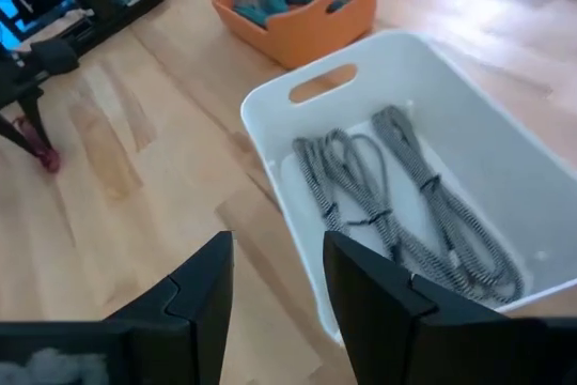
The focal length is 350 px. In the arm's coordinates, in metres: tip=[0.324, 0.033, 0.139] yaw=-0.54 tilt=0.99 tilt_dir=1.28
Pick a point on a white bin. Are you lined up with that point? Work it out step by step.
White bin: pixel (265, 107)
Going straight down, the gripper lands at: (352, 339)
Gap right in the image ~ -0.033 m
Gap up in the image ~ 0.160 m
Image right, in the arm's axes = (cos(yaw), sin(yaw)) = (cos(-0.54), sin(-0.54)) = (0.858, -0.514)
Image up, in the arm's axes = (-sin(yaw), cos(yaw)) = (0.514, 0.858)
Move = gap right * image right + gap up * image up = -0.033 * (0.858, -0.514) + 0.160 * (0.514, 0.858) = (0.054, 0.154) m
Goal = tip + move = (0.324, 0.033) + (0.054, 0.154) = (0.378, 0.187) m
Length of the move = sqrt(0.054**2 + 0.154**2) = 0.163 m
Lined up (within 0.02 m)? 0.163 >= 0.02, so no
